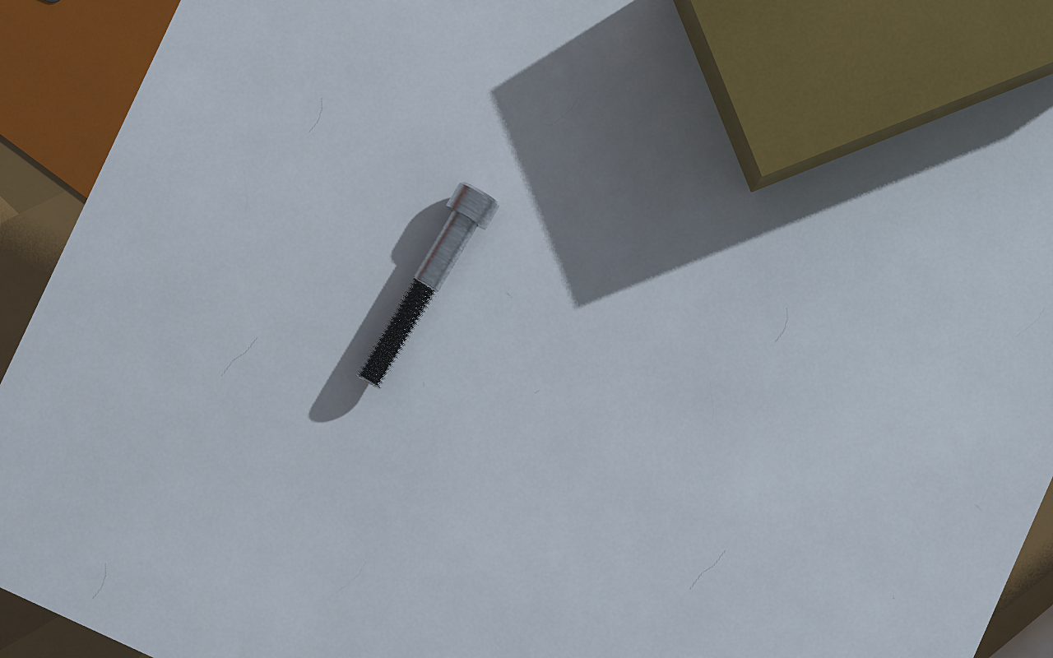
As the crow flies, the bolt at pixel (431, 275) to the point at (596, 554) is 2.5 in.
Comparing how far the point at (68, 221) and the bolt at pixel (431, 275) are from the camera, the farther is the point at (68, 221).
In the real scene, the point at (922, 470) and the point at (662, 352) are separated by 2.2 in, point to point.
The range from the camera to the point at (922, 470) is 20.1 in.
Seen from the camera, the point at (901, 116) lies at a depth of 19.4 in.
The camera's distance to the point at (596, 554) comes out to 20.1 in.
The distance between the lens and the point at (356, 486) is 20.1 in.
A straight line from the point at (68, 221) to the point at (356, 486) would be 10.2 in long.
